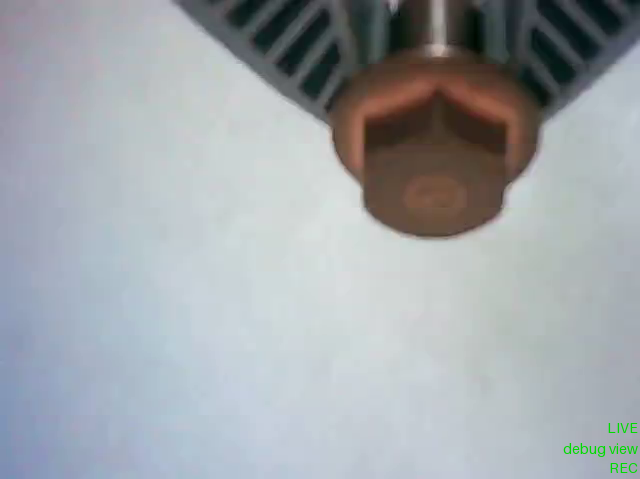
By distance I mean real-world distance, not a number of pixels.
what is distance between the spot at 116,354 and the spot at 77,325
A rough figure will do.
2 cm
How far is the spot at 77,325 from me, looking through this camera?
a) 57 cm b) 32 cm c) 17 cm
c) 17 cm
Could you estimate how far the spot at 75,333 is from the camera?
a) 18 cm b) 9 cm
a) 18 cm
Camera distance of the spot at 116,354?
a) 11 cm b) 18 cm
b) 18 cm
